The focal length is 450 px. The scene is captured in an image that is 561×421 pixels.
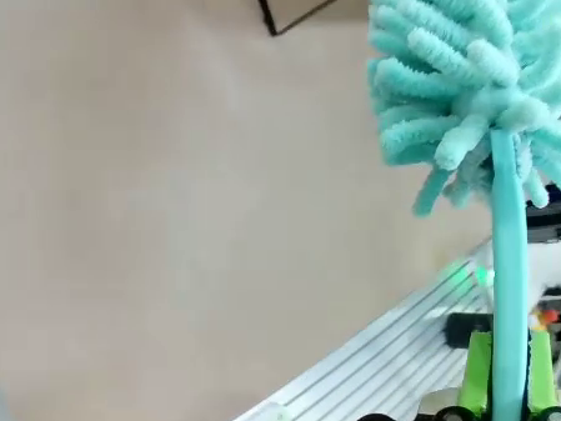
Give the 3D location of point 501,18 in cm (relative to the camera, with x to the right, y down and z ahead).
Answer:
(7.2, -6.6, 12.9)

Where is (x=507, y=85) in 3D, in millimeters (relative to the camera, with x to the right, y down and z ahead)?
(71, -41, 127)

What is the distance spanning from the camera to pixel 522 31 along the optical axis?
13.6 centimetres

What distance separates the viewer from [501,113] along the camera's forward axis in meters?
0.128

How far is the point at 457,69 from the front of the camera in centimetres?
13.0

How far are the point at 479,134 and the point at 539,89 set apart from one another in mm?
31

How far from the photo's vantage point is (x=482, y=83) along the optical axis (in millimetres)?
129

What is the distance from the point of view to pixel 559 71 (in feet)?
0.431

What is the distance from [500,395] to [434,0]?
128mm

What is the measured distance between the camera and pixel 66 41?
391 mm

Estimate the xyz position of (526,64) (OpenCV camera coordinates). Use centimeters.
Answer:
(8.4, -5.3, 13.5)

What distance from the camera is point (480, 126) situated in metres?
0.130

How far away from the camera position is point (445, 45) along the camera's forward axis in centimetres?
13.1

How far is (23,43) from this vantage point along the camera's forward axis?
35.3 cm
